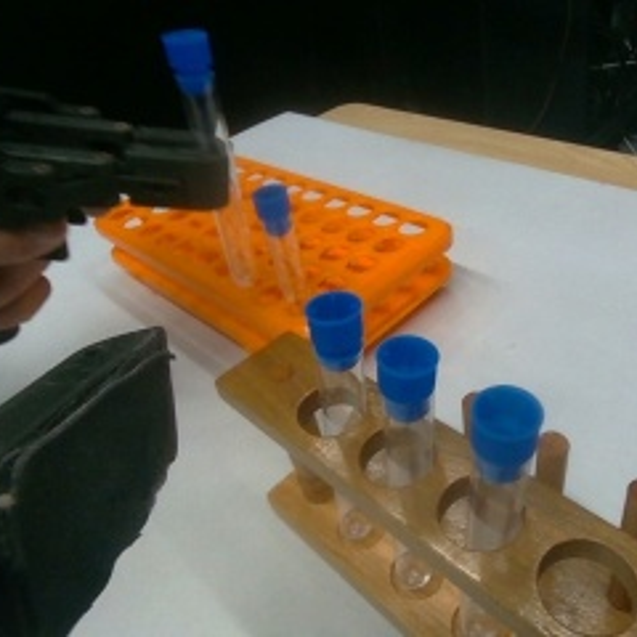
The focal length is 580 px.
Q1. Which direction, left or right as seen by the camera, moves the blue cap at column 335, row 309 horizontally farther from the blue-capped tube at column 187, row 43?
A1. right

Q2. To guard the blue cap at column 335, row 309 against a sideways collision with the blue-capped tube, on which side of the blue cap at column 335, row 309 should a bumper go, left or right?
A2. left

